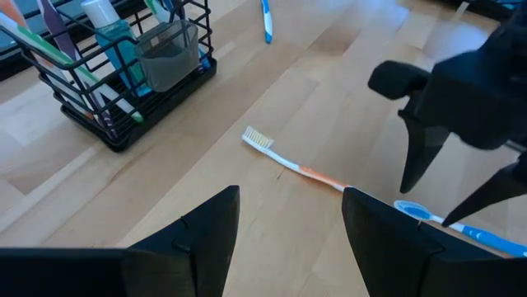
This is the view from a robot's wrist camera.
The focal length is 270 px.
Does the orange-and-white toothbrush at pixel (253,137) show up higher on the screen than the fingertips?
Yes.
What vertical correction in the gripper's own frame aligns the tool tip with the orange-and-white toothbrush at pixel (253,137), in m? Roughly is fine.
Go 0.03 meters down.
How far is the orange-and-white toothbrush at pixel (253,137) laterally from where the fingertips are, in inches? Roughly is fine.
I'd say 1 inch left.
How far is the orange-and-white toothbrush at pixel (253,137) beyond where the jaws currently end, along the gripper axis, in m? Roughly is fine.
Looks like 0.18 meters.
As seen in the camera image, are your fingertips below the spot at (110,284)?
No.
